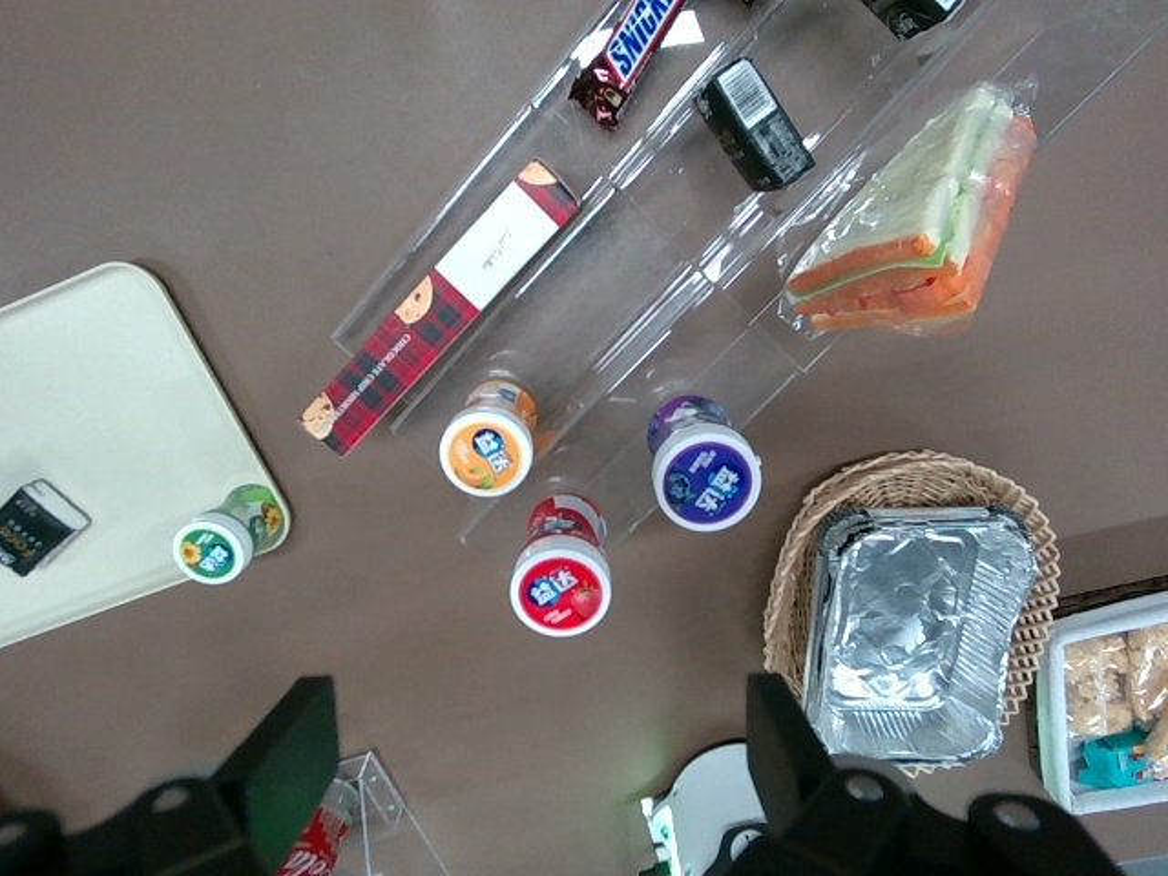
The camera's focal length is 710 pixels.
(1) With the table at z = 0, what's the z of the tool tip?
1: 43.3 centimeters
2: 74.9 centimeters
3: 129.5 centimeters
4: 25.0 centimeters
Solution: 1
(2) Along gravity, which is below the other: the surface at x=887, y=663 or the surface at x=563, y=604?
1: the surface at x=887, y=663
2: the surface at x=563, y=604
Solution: 1
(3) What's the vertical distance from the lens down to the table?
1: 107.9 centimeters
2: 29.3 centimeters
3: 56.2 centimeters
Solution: 3
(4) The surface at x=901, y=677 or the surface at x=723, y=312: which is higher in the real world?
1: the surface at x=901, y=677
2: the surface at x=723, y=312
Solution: 2
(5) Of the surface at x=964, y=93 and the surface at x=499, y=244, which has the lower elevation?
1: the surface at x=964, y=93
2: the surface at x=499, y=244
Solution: 2
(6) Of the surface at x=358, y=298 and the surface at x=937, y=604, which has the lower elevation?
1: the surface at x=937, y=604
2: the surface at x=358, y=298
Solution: 2
